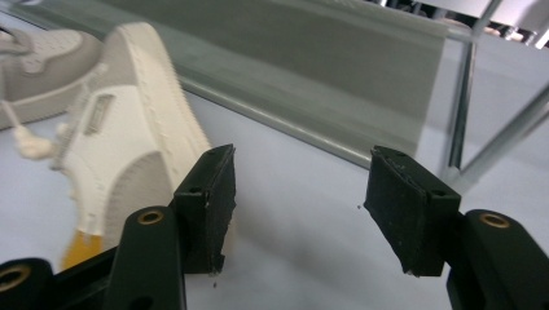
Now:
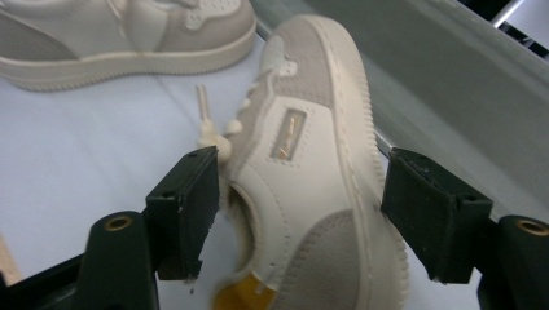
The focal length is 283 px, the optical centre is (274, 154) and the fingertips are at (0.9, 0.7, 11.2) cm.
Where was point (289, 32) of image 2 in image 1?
[106, 43]
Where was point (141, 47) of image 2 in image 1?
out of view
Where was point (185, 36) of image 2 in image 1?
[30, 80]
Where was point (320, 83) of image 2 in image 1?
[124, 69]
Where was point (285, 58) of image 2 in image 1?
[100, 63]
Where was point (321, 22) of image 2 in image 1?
[127, 26]
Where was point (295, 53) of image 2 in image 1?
[107, 56]
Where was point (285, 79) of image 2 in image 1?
[98, 77]
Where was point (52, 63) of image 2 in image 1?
out of view
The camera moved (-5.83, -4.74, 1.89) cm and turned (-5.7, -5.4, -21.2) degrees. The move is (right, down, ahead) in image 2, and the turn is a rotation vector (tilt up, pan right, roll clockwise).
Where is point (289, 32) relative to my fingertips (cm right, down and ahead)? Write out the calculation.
Same point in image 1: (106, 43)
Lens distortion: small
With the camera's turn undone = (106, 43) rotated by (5.7, 5.4, 21.2) degrees = (188, -35)
Shift in x = 188 - 289 = -101 px
Pixels from centre = 188 - 274 = -86 px
Depth = (focal length * move right - pixels from centre * move ahead) / shift = (283 * (-5.83) - (-86) * 1.89) / (-101) = (-1649.89 - (-162.54)) / (-101) = -1487.35 / (-101) = 14.7 cm
Right of the camera = (x - centre x) * depth / focal length = (289 - 274) * 14.7 / 283 = 0.8 cm
Down from the camera = (y - centre y) * depth / focal length = (32 - 154) * 14.7 / 283 = -6.3 cm
From the fingertips = (right, down, depth) - fingertips = (0.8, -6.3, 14.7) - (0.9, 0.7, 11.2) = (-0.1, -7.0, 3.5) cm
Between the fingers? no
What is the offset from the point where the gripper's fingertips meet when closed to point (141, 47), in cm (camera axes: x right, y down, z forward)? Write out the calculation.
Same point in image 1: out of view, so can't triangulate
Estimated depth ~ 16.7 cm
Right of the camera = (x - centre x) * depth / focal length = (141 - 274) * 16.7 / 283 = -7.8 cm
Down from the camera = (y - centre y) * depth / focal length = (47 - 154) * 16.7 / 283 = -6.3 cm
From the fingertips = (right, down, depth) - fingertips = (-7.8, -6.3, 16.7) - (0.9, 0.7, 11.2) = (-8.7, -7.0, 5.5) cm
Between the fingers? no
